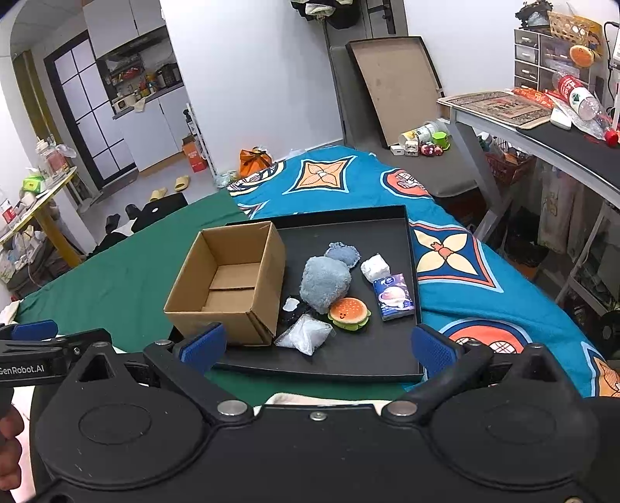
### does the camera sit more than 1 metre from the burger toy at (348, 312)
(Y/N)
N.

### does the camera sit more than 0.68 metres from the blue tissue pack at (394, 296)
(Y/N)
N.

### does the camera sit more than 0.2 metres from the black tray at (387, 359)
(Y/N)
Y.

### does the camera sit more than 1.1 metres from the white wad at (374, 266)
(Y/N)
N.

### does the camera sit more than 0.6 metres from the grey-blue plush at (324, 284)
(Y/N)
N.

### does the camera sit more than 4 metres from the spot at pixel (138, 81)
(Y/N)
N.

